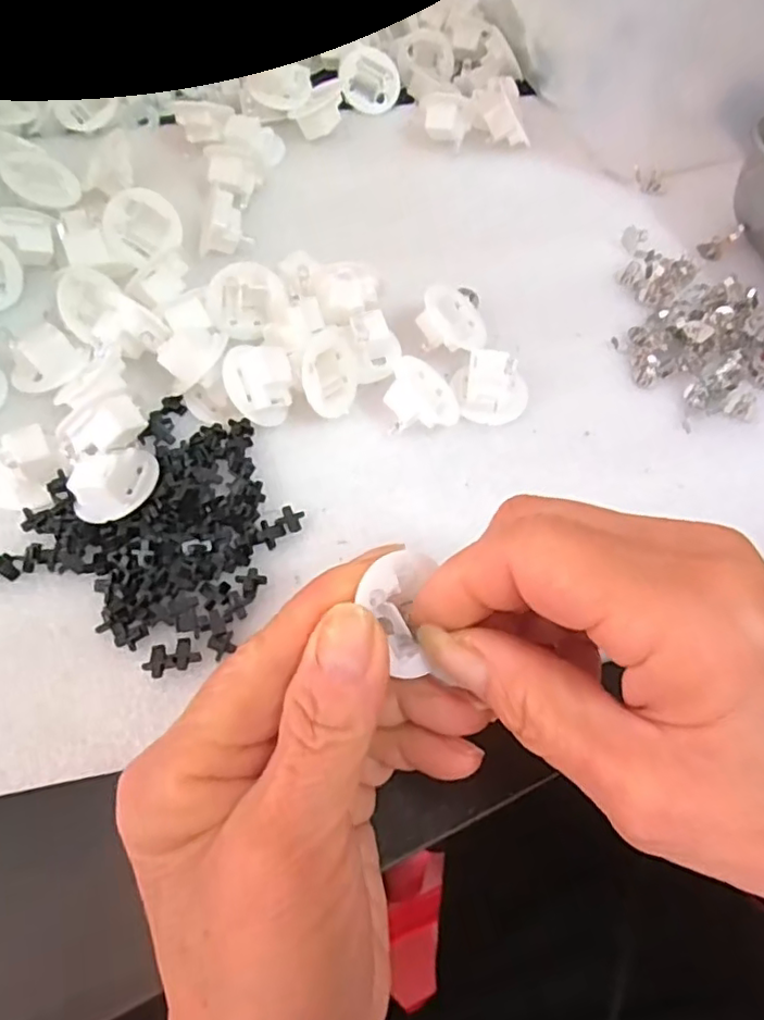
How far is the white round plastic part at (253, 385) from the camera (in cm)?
25.4
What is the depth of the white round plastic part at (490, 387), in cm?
26.7
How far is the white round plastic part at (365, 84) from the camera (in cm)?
35.6
